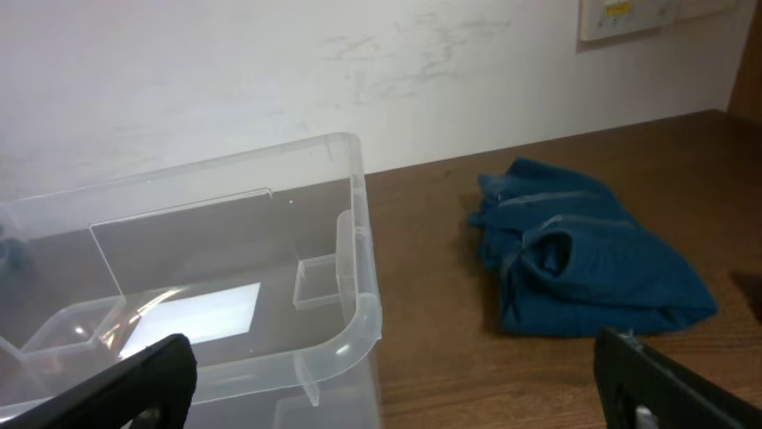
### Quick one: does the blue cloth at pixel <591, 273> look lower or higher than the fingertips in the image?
higher

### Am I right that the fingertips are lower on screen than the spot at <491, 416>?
no

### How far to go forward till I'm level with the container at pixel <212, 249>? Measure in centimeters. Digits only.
29.6

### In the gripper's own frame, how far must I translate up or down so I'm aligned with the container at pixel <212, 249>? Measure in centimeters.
down 14.1

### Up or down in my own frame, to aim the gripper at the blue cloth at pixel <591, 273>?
down

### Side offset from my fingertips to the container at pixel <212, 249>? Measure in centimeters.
left 18.4

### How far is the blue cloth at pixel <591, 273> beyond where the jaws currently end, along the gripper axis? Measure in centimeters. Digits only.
15.0

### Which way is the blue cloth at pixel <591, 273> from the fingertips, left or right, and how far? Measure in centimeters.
right 14.5

